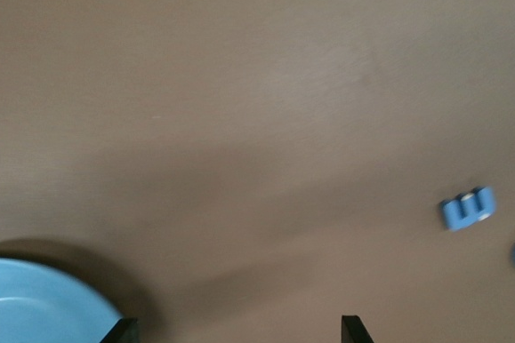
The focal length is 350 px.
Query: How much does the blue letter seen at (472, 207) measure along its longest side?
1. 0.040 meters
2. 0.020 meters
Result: 1. 0.040 meters
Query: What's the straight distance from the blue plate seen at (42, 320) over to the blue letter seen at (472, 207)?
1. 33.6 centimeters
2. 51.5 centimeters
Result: 1. 33.6 centimeters
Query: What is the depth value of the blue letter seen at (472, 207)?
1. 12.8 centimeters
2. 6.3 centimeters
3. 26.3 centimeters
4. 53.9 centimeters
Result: 3. 26.3 centimeters
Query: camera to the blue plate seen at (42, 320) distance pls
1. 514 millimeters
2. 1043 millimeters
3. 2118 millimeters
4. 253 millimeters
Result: 4. 253 millimeters
